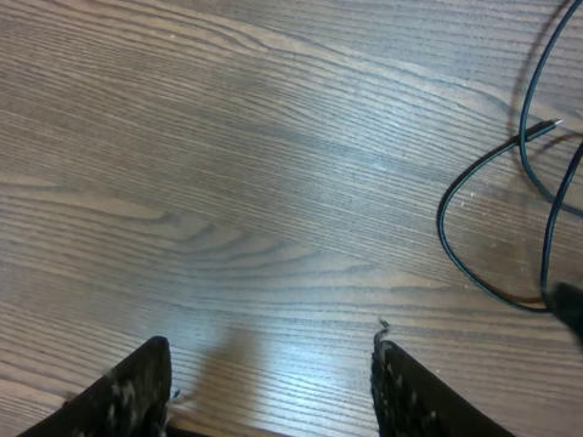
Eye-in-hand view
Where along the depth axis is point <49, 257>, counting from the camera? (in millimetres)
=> 337 millimetres
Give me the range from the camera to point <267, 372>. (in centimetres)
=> 36.1 centimetres
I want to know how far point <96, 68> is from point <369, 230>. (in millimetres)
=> 258 millimetres
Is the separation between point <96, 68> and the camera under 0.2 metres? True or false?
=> false
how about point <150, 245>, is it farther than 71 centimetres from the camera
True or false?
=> false
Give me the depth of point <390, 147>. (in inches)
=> 12.7 inches
